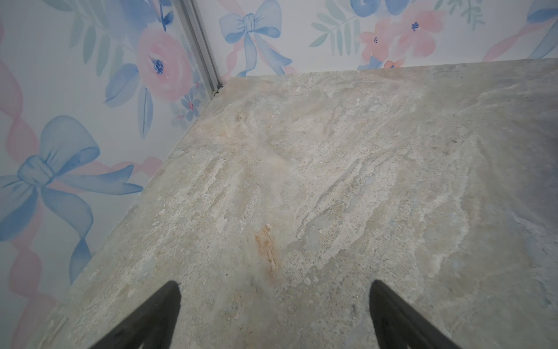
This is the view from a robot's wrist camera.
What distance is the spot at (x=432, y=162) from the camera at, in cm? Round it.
approx. 23 centimetres
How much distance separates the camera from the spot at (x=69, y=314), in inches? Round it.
approx. 7 inches
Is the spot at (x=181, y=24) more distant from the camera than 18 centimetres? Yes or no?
yes
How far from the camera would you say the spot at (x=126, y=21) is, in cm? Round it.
approx. 30 centimetres
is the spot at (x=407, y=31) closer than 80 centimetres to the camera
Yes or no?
yes
